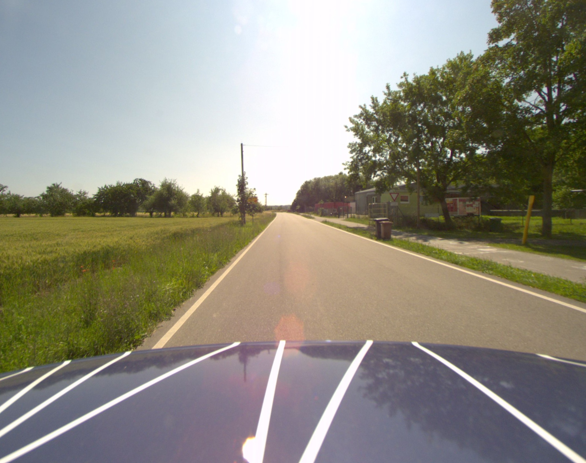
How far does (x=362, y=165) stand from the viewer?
2219 centimetres

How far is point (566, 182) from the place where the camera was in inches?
1399

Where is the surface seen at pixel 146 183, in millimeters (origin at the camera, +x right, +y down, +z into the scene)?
(-34149, -11266, 57966)

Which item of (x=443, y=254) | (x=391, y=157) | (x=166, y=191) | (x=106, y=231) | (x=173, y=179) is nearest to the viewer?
(x=443, y=254)

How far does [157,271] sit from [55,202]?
68316mm

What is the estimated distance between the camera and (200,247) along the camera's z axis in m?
7.48

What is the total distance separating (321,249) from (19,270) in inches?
349

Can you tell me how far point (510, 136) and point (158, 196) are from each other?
54972 millimetres

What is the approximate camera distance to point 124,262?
723 centimetres

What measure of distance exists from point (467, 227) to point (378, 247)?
1428 centimetres

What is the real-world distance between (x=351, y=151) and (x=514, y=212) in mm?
23844

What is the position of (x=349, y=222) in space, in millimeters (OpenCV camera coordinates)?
(6182, -1022, 28678)

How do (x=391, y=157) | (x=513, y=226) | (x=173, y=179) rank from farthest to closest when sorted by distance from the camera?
(x=173, y=179) → (x=391, y=157) → (x=513, y=226)

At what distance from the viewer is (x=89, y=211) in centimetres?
5566

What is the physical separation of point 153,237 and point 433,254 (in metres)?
10.9

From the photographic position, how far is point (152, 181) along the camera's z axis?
194 feet

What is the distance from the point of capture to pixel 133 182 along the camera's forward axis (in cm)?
6450

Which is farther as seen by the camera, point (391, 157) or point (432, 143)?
point (391, 157)

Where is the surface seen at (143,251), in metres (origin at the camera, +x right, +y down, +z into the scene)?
(-4.61, 0.61, 7.82)

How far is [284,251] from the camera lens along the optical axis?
10.6m

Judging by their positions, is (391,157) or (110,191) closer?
(391,157)

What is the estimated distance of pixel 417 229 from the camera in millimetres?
20563

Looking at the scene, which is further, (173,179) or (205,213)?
(205,213)
